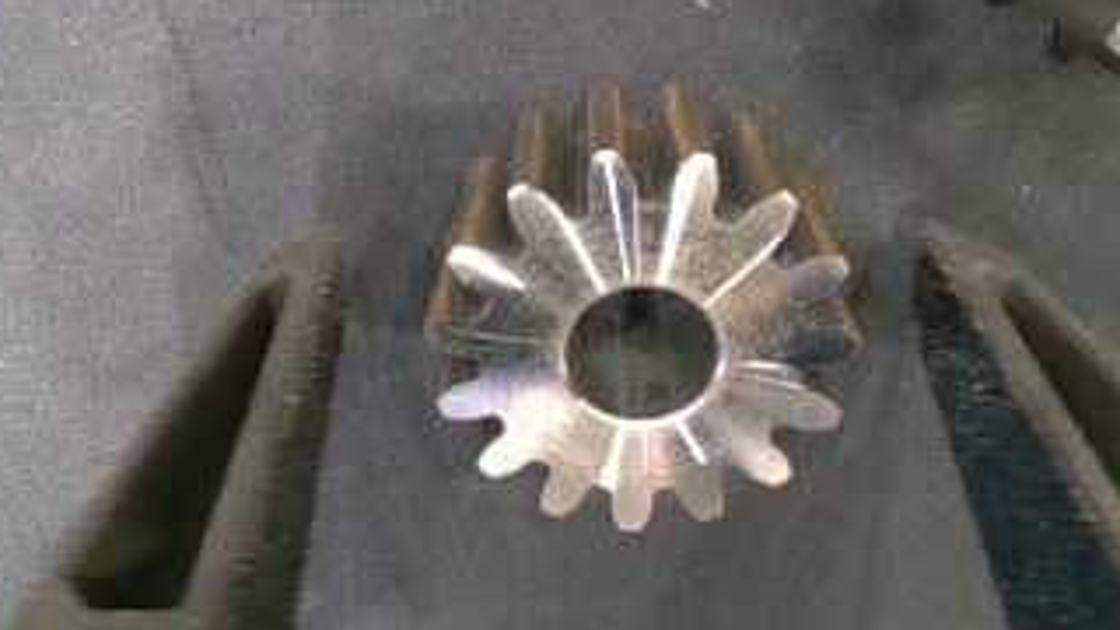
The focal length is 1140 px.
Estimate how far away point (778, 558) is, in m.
0.149
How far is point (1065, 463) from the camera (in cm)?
8.7
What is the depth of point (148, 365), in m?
0.140
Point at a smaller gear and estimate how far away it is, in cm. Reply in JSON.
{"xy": [635, 330], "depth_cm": 11.4}
